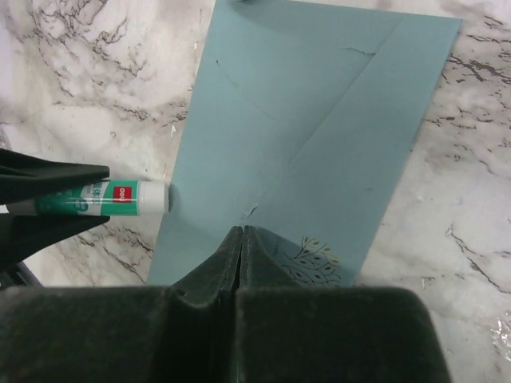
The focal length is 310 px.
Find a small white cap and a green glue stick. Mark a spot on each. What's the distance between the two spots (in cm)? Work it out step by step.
Small white cap: pixel (153, 193), depth ≈ 16.4 cm
Green glue stick: pixel (110, 197), depth ≈ 15.7 cm
Offset in the image plane ≈ 2.0 cm
Depth offset = 16.4 - 15.7 = 0.7 cm
Total distance = √(offset in the image plane² + depth offset²) = √(2.0² + 0.7²) = 2.1 cm
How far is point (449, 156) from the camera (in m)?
0.11
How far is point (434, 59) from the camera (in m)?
0.11
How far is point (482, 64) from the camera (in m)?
0.11
